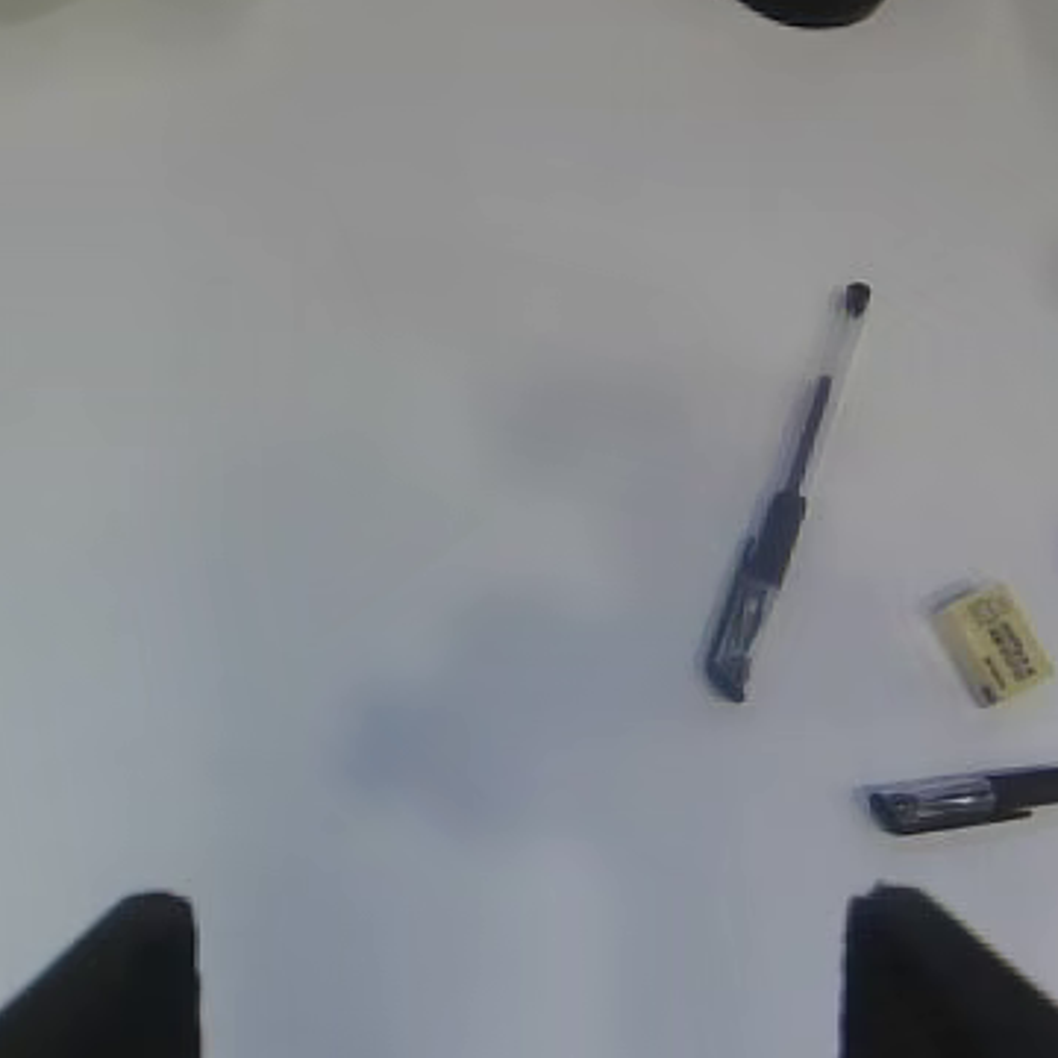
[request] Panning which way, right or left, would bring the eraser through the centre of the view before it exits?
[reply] right
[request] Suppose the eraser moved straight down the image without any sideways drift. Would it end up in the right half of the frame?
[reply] yes
